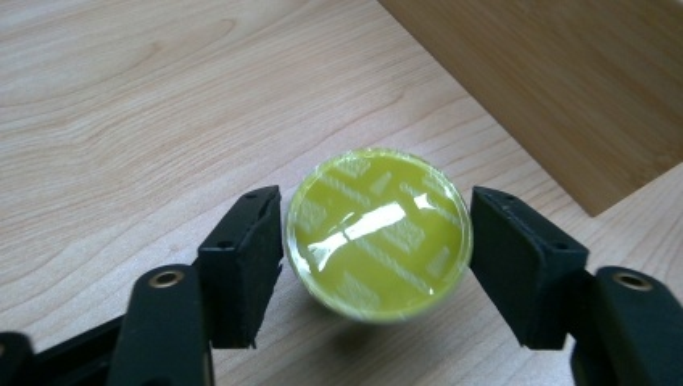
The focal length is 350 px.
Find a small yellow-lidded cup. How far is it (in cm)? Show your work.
Pixel: (376, 234)
Edges: (289, 244), (468, 225)
Size in pixels = sqrt((468 - 289)^2 + (244 - 225)^2) = 180 px
Actual size: about 4.4 cm
Depth = focal length * actual size / size in pixels = 350 * 4.4 / 180 = 8.6 cm
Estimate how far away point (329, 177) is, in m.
0.09
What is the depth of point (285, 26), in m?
0.19
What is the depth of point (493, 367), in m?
0.12
